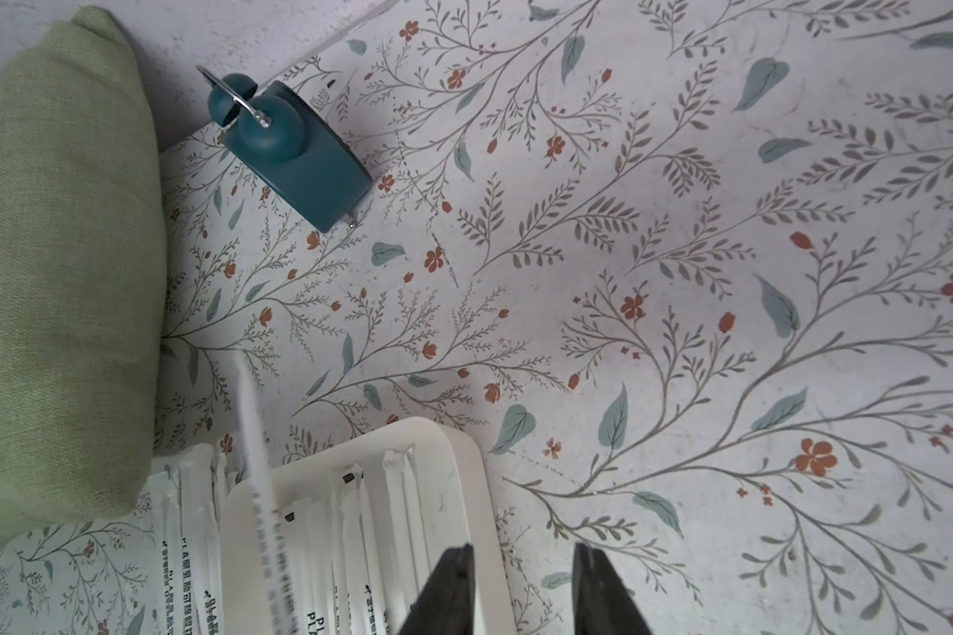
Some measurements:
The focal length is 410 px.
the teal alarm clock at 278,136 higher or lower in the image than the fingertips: higher
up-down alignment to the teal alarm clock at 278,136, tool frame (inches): 3 up
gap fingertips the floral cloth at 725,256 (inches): 7
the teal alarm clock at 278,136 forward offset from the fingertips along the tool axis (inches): 9
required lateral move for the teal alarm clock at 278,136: left
